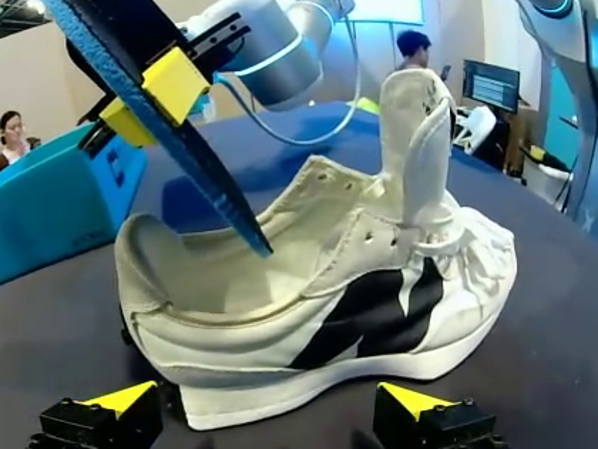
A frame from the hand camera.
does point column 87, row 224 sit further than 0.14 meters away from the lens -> yes
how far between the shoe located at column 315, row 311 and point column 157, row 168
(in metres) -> approx. 0.567 meters
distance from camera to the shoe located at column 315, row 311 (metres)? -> approx. 0.124 meters
